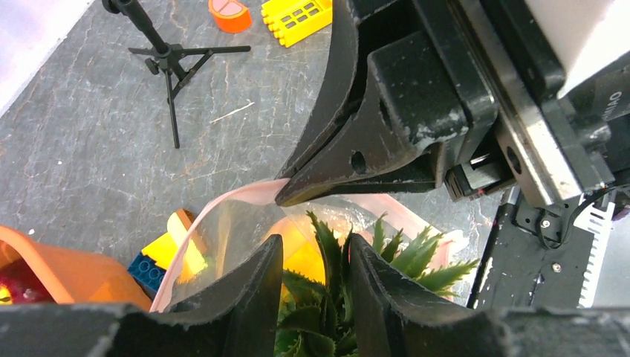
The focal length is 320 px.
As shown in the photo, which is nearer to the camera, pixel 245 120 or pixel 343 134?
pixel 343 134

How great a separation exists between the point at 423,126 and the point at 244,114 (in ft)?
1.35

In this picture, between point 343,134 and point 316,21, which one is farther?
point 316,21

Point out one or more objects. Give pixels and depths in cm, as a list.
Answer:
- pineapple (321, 313): 15.2 cm

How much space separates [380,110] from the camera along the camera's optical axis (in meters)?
0.08

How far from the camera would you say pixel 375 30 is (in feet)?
0.24

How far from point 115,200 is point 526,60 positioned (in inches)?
19.09

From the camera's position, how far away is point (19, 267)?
0.29 metres

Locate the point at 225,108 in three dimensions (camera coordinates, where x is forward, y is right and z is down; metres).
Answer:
(0.450, -0.133, -0.099)

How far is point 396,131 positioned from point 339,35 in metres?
0.04

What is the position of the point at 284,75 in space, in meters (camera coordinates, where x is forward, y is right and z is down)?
(0.458, -0.050, -0.148)

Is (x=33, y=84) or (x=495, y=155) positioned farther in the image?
(x=33, y=84)

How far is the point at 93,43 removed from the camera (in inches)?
18.75

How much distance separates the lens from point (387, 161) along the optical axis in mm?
83

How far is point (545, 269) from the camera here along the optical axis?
389 millimetres

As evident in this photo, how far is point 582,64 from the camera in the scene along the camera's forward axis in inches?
2.10

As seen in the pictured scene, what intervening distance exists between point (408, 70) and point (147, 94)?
483mm

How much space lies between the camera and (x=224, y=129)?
17.45 inches
